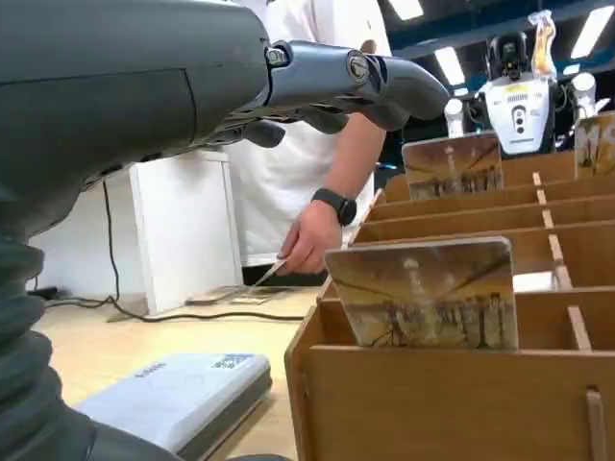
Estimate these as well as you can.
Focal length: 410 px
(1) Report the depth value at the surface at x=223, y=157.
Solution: I'd say 71.6 centimeters.
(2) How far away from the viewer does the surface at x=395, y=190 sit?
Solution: Around 27.3 centimeters.
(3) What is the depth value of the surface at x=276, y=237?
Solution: The depth is 77.6 centimeters.
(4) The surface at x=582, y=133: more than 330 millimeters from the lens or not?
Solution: No.
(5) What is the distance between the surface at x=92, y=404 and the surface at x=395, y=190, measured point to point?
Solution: Looks like 21.8 centimeters.
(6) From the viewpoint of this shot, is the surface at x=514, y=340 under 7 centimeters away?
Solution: No.
